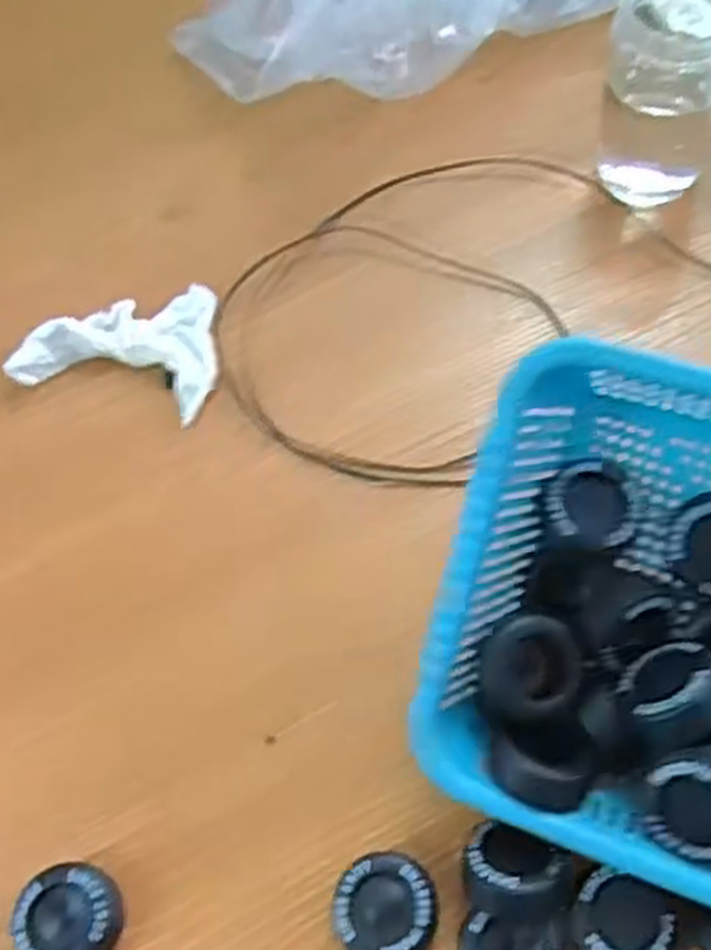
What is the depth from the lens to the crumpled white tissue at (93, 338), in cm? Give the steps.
Opposite edges: (4, 362), (218, 362)
Actual size parallel to the image plane ≈ 14.3 cm
Size in the image = 218 − 4 = 214 px
Focal length ≈ 980 px
Distance = focal length × actual size ÷ size in the image = 980 × 14.3 ÷ 214 = 65.5 cm
